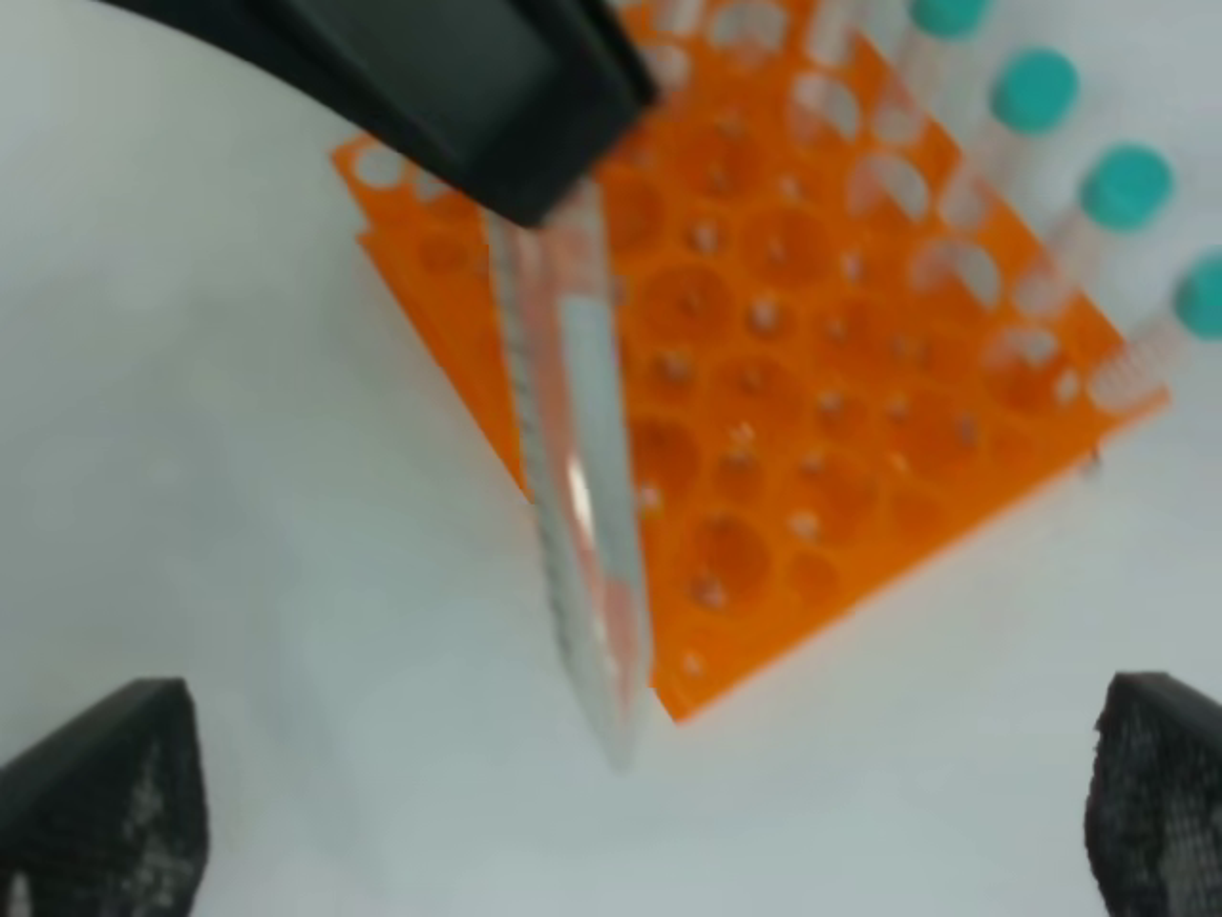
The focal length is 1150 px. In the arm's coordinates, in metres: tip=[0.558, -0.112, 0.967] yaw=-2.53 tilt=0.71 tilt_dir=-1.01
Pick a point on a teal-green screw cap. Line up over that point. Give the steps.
Teal-green screw cap: at (1127, 190)
Spot straight below the gripper: (588, 820)
Offset right in the picture ≈ 0.132 m
Offset up in the picture ≈ 0.148 m
Picture right, in the arm's axes = (cos(yaw), sin(yaw)) = (cos(-2.53), sin(-2.53)) = (-0.819, -0.574)
Picture up, in the arm's axes = (-sin(yaw), cos(yaw)) = (0.574, -0.819)
Move = offset right * picture right + offset up * picture up = 0.132 * (-0.819, -0.574) + 0.148 * (0.574, -0.819) = (-0.023, -0.197) m
New position = tip + move = (0.558, -0.112) + (-0.023, -0.197) = (0.535, -0.309) m
Length of the move = sqrt((-0.023)^2 + (-0.197)^2) = 0.198 m
Lined up before the move (within 0.02 m)? 0.198 >= 0.02, so no
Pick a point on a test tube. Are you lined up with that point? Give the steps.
Test tube: at (1152, 358)
Spot straight below the gripper: (588, 820)
Offset right in the picture ≈ 0.156 m
Offset up in the picture ≈ 0.121 m
Picture right, in the arm's axes = (cos(yaw), sin(yaw)) = (cos(-2.53), sin(-2.53)) = (-0.819, -0.574)
Picture up, in the arm's axes = (-sin(yaw), cos(yaw)) = (0.574, -0.819)
Move = offset right * picture right + offset up * picture up = 0.156 * (-0.819, -0.574) + 0.121 * (0.574, -0.819) = (-0.058, -0.189) m
New position = tip + move = (0.558, -0.112) + (-0.058, -0.189) = (0.500, -0.301) m
Length of the move = sqrt((-0.058)^2 + (-0.189)^2) = 0.198 m
Lined up (within 0.02 m)? 0.198 >= 0.02, so no
